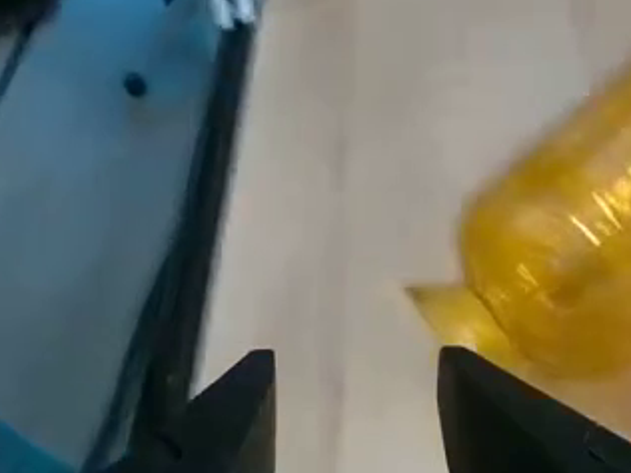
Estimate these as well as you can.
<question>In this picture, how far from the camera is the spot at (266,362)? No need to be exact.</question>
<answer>4 in</answer>
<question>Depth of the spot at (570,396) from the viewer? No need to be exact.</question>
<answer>7 in</answer>
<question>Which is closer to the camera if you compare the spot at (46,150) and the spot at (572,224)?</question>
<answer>the spot at (572,224)</answer>
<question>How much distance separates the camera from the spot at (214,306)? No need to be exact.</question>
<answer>9 in</answer>
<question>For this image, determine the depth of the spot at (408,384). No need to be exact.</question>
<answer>7 in</answer>
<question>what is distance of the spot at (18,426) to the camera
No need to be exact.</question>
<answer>53 in</answer>
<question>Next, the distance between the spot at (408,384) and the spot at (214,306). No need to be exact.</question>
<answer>3 in</answer>
